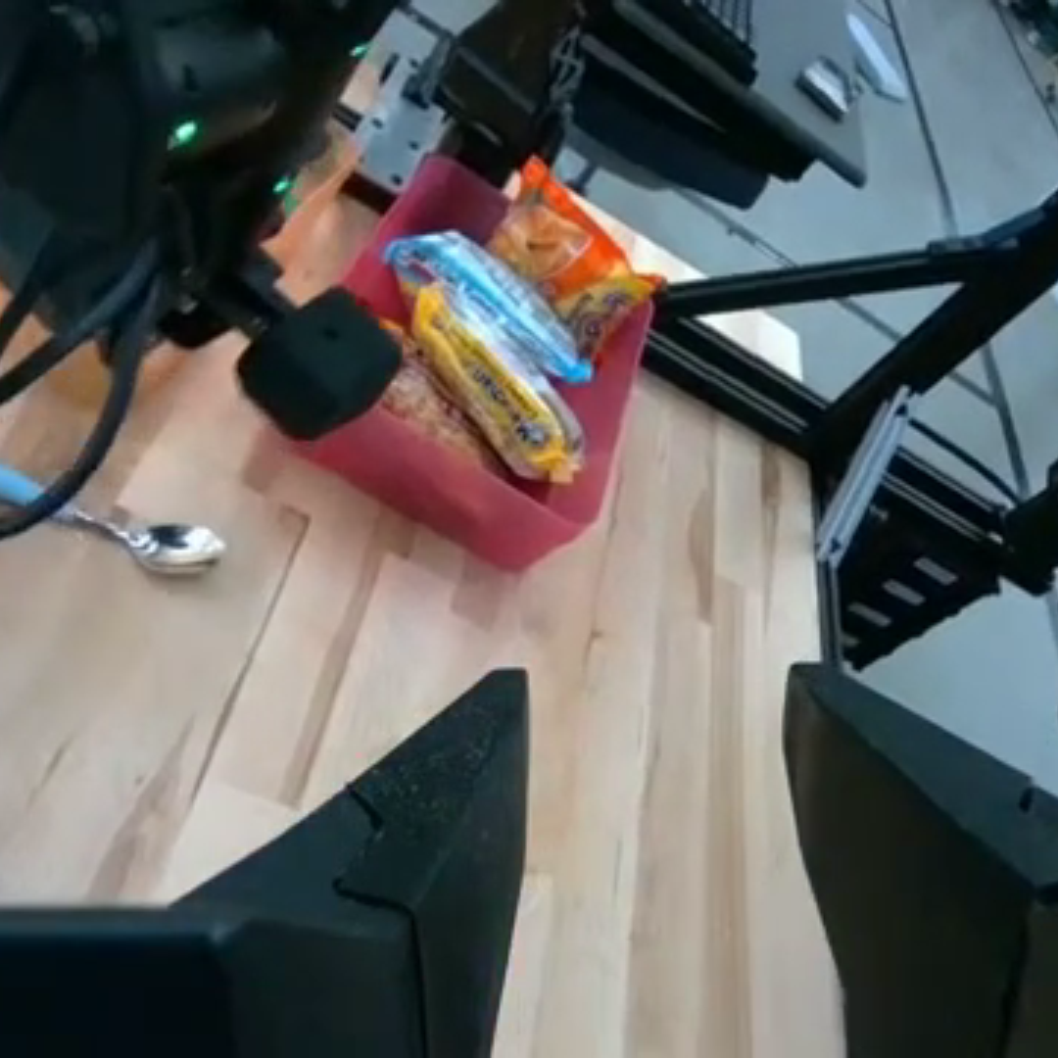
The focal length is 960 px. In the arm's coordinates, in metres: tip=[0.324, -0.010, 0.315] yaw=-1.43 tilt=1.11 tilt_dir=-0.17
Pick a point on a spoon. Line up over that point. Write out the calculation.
Spoon: at (171, 548)
Spot straight below the gripper: below the picture
Gap right in the picture ~ -0.043 m
Gap up in the picture ~ 0.227 m
Picture right, in the arm's axes = (cos(yaw), sin(yaw)) = (cos(-1.43), sin(-1.43)) = (0.140, -0.990)
Picture up, in the arm's axes = (-sin(yaw), cos(yaw)) = (0.990, 0.140)
Move = gap right * picture right + gap up * picture up = -0.043 * (0.140, -0.990) + 0.227 * (0.990, 0.140) = (0.219, 0.074) m
Target = tip + move = (0.324, -0.010) + (0.219, 0.074) = (0.543, 0.064) m
Distance to move = sqrt(0.219**2 + 0.074**2) = 0.231 m
Lined up already (within 0.02 m)? 0.231 >= 0.02, so no
